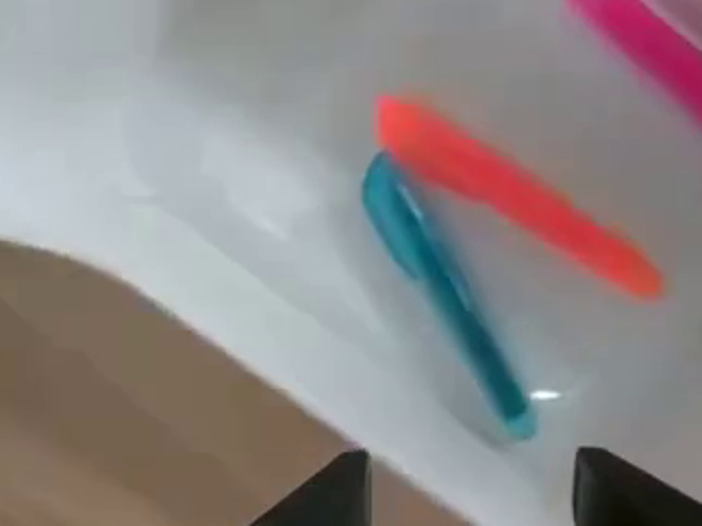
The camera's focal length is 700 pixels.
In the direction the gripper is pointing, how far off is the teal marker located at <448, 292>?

The fingertips would come level with the teal marker located at <448, 292> after a forward move of 0.090 m.

